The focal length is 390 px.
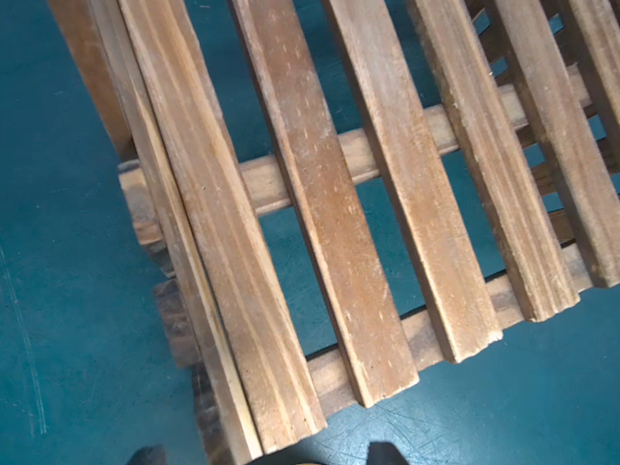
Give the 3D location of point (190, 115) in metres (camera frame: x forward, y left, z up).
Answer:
(0.129, 0.041, 0.037)

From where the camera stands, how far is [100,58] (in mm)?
94

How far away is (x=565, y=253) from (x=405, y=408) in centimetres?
17.3

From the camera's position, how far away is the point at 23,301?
0.760 ft

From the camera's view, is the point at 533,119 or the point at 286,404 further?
the point at 533,119

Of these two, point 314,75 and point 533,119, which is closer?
point 314,75

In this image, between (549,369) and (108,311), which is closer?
(108,311)

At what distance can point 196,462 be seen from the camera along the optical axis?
257 mm

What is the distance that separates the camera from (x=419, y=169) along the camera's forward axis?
15.7 centimetres

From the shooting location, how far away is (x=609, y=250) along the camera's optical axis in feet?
0.608

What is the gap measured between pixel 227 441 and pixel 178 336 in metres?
0.034

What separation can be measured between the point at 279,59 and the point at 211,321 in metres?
0.091

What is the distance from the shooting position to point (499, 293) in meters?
0.171

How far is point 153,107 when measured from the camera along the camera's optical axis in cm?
12.4

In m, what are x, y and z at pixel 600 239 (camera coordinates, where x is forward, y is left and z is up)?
(0.184, -0.124, -0.002)

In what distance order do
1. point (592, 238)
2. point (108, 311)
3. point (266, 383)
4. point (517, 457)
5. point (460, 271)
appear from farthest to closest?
point (517, 457), point (108, 311), point (592, 238), point (460, 271), point (266, 383)

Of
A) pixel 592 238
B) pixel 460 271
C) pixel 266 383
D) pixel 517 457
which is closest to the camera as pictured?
pixel 266 383

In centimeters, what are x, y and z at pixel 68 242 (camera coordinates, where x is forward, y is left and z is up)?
(24.3, 16.0, -0.6)

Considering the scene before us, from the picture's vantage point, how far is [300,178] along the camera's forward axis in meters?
0.141

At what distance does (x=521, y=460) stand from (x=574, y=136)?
10.32 inches

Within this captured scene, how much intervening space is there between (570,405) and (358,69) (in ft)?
1.126

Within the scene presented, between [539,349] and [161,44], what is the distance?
36.2cm

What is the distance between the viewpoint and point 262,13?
0.469 ft
